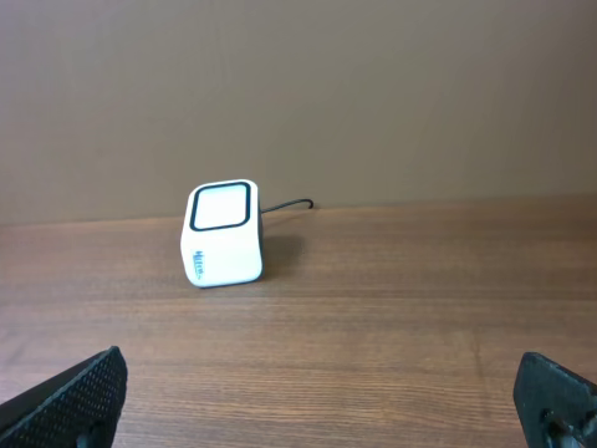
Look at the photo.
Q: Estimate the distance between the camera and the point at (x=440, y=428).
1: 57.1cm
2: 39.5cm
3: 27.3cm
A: 3
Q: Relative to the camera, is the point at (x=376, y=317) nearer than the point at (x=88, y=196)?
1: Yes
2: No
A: 1
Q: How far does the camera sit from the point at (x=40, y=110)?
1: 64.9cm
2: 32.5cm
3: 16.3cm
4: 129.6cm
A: 1
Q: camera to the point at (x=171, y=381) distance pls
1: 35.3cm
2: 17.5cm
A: 1
